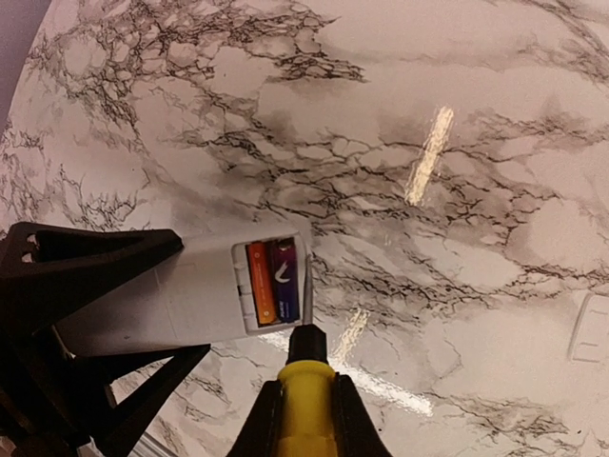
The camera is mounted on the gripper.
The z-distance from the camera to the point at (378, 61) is 0.201 metres.
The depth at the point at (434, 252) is 0.194 metres.
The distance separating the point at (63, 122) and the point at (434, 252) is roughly 0.410 metres.
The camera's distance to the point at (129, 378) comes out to 0.282 metres.
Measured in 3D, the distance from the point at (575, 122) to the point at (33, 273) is 0.294 metres.
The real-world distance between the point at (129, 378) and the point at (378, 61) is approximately 0.361 metres.
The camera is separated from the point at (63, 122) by 0.312 metres.
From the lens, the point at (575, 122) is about 0.158 metres away.
